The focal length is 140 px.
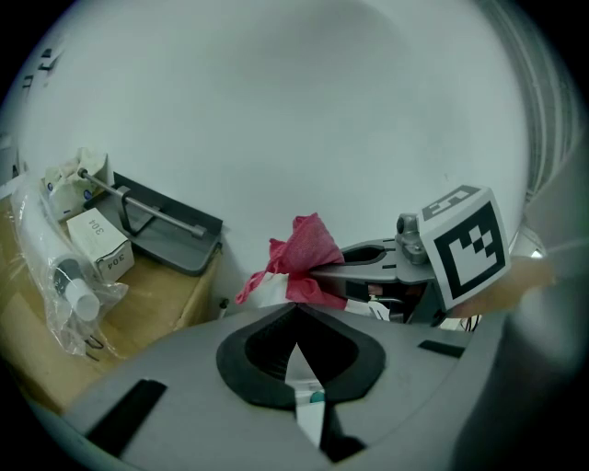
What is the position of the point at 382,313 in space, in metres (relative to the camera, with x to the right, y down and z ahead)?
(0.151, 0.137, 0.199)

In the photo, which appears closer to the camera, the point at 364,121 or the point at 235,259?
the point at 364,121

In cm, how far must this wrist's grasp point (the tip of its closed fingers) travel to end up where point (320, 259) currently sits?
4.5

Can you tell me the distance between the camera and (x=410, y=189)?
248 mm

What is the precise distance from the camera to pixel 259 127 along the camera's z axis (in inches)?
7.06

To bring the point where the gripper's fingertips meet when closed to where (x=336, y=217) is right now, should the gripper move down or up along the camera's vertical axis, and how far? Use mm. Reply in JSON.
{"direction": "up", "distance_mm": 87}

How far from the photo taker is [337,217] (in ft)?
0.864

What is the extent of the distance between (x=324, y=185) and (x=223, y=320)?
0.233 metres

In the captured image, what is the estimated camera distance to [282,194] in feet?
0.769

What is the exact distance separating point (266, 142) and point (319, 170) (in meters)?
0.098

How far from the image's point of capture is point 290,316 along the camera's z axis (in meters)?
0.093

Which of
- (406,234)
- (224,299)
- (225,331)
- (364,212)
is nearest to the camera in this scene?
(225,331)

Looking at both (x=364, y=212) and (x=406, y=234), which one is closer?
(x=406, y=234)

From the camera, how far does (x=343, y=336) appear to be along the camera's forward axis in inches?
2.37

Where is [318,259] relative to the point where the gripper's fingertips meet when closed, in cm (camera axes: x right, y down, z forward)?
(1.6, -2.8, 2.9)

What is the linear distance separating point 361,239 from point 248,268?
264mm

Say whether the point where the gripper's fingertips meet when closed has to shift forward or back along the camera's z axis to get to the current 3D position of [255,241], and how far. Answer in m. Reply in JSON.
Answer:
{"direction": "forward", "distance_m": 0.162}

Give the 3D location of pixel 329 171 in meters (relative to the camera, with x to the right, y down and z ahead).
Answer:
(0.058, -0.108, 0.222)

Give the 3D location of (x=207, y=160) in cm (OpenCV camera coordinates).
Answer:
(-14.5, -12.3, 19.2)

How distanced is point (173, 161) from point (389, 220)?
0.449 metres

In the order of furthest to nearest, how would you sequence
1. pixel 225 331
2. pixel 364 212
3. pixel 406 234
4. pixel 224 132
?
1. pixel 364 212
2. pixel 224 132
3. pixel 406 234
4. pixel 225 331

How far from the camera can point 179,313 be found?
0.133 meters

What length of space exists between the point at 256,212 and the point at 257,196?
0.029 meters

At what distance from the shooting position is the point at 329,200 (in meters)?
0.246

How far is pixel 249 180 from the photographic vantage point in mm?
218

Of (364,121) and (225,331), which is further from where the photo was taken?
(364,121)
